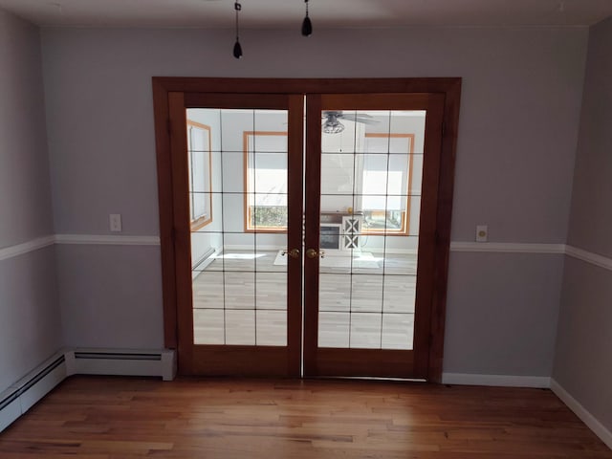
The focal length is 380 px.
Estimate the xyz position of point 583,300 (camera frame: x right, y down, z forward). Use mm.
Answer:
(1748, 448, 2400)

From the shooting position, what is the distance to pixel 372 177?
8.55 feet

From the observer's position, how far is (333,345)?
2820mm

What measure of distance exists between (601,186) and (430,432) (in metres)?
1.77

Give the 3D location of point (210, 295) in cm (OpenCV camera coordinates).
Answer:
(-71, 49, 283)

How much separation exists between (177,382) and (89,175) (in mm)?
1586

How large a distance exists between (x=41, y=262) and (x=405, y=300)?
254 centimetres

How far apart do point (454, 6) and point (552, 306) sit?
6.72ft

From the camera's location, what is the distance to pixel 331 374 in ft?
9.30

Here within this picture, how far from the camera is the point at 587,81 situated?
93.9 inches

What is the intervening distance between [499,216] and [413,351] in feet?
3.69

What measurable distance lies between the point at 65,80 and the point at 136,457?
2.37 meters

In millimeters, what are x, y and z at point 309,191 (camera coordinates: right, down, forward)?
(23, -258, 2605)

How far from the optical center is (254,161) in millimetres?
2611

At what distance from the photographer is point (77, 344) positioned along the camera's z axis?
284 centimetres

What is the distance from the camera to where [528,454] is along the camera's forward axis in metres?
2.10

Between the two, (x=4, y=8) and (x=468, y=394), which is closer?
(x=4, y=8)

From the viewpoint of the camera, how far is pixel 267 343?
9.29 ft

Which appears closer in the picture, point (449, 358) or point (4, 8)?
point (4, 8)

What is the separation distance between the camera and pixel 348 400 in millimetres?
2562
